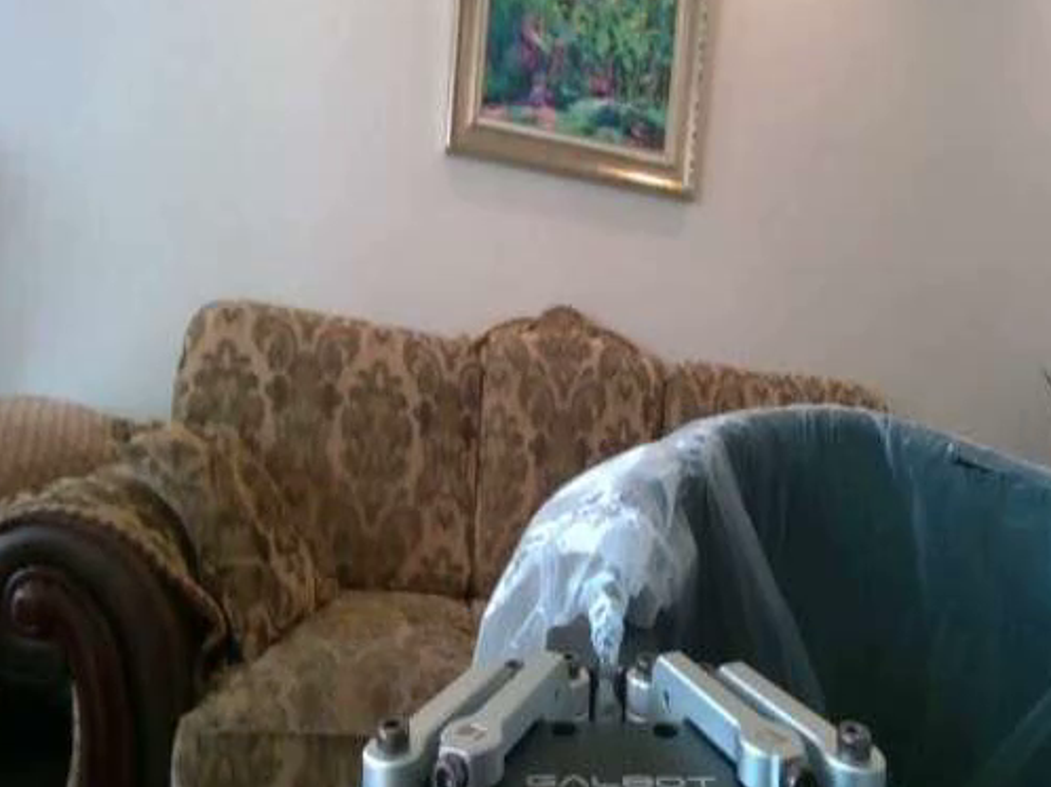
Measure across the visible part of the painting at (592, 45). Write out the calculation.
Real size ≈ 79.5 cm
Endpoints: (459, 35), (703, 54)
Size in pixels = √((703 − 459)² + (54 − 35)²) = 245 px
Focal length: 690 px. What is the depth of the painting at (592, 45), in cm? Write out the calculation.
Distance = focal length × real size / size in pixels = 690 × 79.5 / 245 = 223.9 cm
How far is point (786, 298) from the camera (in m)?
2.387
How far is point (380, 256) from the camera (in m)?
2.073
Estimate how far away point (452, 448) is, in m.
1.831
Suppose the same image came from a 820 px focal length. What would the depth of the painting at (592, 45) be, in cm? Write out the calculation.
Distance = focal length × real size / size in pixels = 820 × 79.5 / 245 = 266.1 cm
